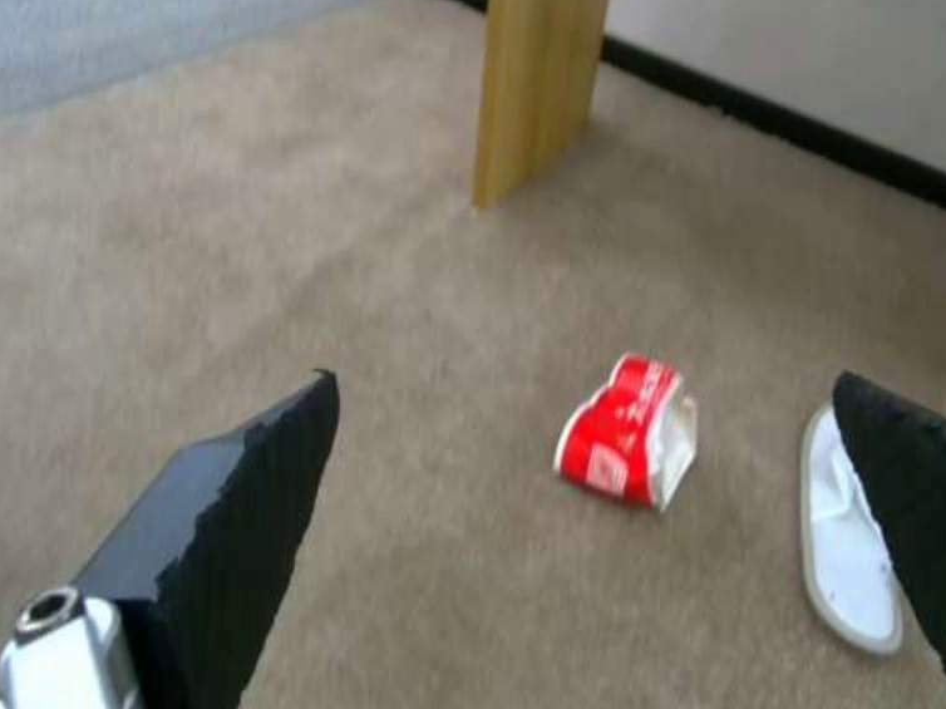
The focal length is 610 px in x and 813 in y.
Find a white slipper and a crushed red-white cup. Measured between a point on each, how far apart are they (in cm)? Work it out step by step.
White slipper: at (851, 550), depth ≈ 53.2 cm
Crushed red-white cup: at (625, 448), depth ≈ 54.7 cm
Difference in the image plane ≈ 20.9 cm
Depth difference = 54.7 - 53.2 = 1.5 cm
Distance = sqrt(difference in the image plane^2 + depth difference^2) = sqrt(20.9^2 + 1.5^2) = 21.0 cm
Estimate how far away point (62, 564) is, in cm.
43.3
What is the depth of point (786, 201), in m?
1.034
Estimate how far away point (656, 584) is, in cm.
50.6
